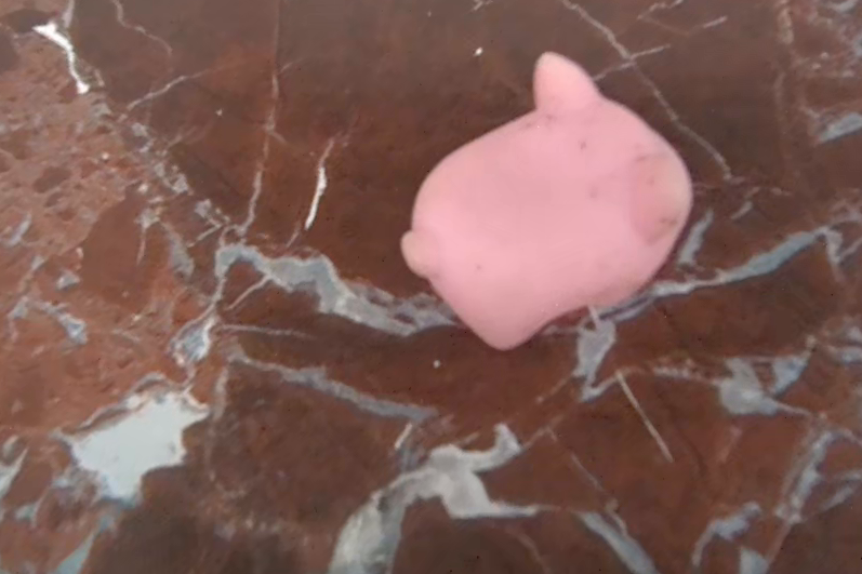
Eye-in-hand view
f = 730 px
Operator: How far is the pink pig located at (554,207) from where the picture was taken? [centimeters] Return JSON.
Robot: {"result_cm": 11}
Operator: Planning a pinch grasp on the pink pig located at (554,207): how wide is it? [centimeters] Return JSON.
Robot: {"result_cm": 4}
